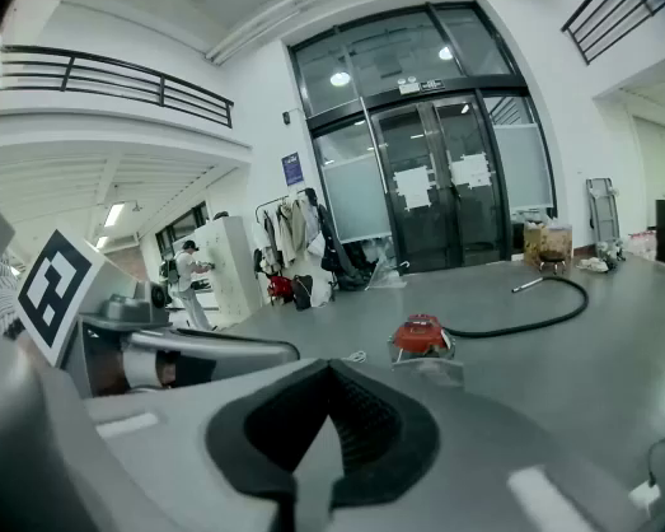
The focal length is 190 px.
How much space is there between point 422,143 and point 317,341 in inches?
115.18

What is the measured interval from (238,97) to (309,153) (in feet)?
6.639

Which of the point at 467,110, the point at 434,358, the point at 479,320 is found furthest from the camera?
the point at 467,110

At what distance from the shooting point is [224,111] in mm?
2621

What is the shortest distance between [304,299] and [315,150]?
2383 mm

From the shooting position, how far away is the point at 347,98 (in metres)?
2.484

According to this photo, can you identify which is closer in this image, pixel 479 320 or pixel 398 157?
pixel 479 320

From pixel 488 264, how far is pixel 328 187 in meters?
2.736

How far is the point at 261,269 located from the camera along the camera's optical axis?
279.5cm

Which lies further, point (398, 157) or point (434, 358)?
point (398, 157)

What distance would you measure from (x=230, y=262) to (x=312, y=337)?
6.975 ft

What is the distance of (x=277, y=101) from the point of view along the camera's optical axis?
2515mm

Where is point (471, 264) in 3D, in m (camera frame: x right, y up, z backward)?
(2.071, 0.027, -2.518)

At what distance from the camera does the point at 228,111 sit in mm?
2671

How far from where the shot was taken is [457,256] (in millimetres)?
2571

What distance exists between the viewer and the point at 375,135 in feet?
8.282

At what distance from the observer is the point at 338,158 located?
9.252 ft

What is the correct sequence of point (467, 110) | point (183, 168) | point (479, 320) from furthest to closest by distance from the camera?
1. point (183, 168)
2. point (467, 110)
3. point (479, 320)

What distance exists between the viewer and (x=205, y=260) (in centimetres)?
326.4

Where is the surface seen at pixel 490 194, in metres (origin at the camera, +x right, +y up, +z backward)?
(2.249, 1.020, -2.198)

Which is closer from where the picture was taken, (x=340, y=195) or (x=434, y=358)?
(x=434, y=358)

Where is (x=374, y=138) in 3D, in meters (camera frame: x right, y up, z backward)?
(0.628, 1.895, -2.507)

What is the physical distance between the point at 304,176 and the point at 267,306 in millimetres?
2085
